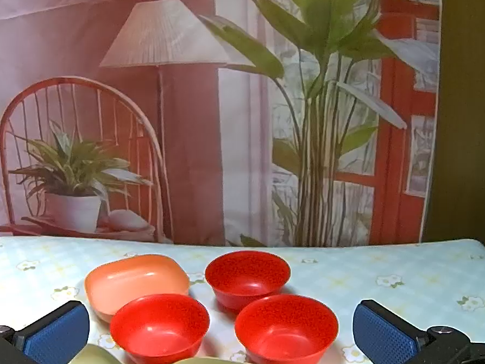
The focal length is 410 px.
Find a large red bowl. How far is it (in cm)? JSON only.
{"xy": [284, 332], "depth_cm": 48.6}
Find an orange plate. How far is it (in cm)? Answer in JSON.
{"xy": [112, 285], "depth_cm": 59.9}
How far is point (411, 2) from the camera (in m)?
0.57
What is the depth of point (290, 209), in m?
0.76
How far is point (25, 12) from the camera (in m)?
0.69
